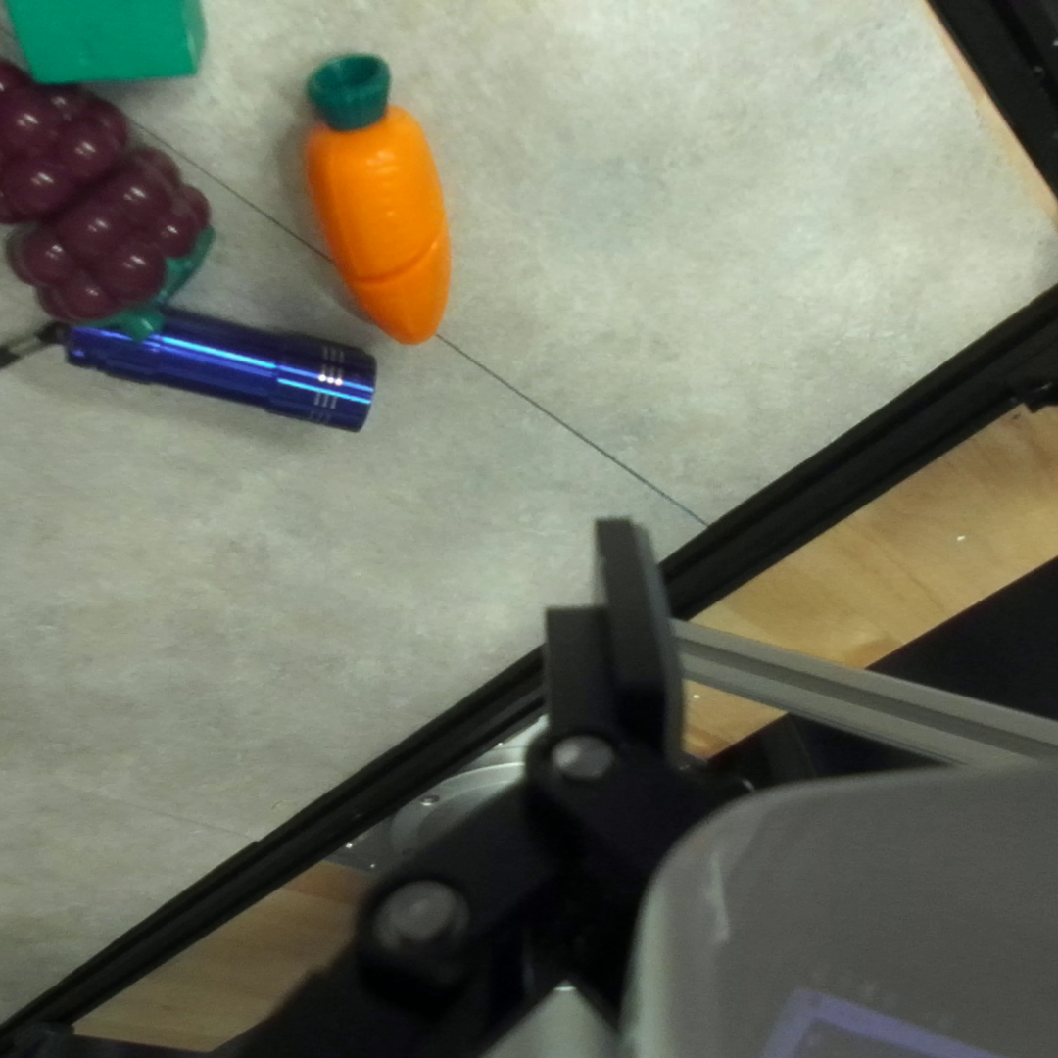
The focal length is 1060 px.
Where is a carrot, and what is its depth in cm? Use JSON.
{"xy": [383, 208], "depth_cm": 27.0}
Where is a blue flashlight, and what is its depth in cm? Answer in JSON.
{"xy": [223, 366], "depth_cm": 31.1}
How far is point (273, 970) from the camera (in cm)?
67.6
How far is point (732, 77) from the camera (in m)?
0.290
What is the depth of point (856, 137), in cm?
30.8
